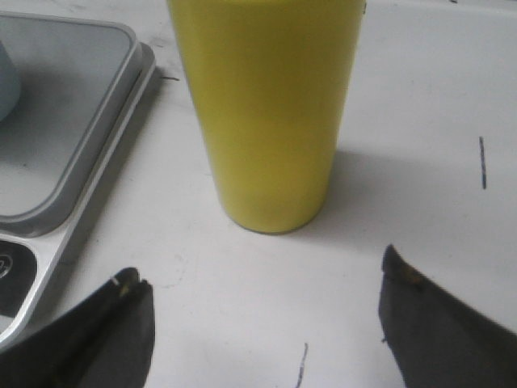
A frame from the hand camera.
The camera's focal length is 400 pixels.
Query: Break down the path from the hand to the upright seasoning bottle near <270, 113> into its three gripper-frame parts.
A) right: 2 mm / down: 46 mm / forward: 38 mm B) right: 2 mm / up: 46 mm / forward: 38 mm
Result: B) right: 2 mm / up: 46 mm / forward: 38 mm
